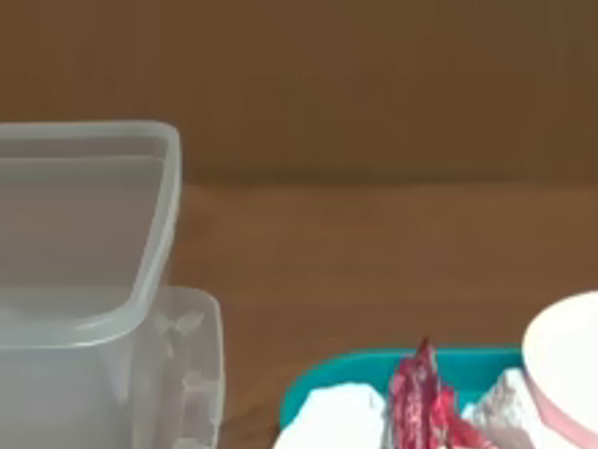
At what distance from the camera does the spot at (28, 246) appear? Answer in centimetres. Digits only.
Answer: 43.9
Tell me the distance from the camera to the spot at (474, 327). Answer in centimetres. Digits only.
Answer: 45.6
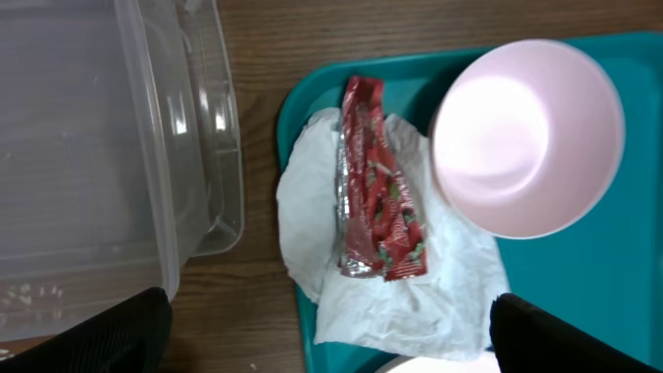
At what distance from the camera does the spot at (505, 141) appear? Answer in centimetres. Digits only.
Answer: 24.3
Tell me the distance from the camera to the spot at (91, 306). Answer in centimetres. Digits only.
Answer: 25.0
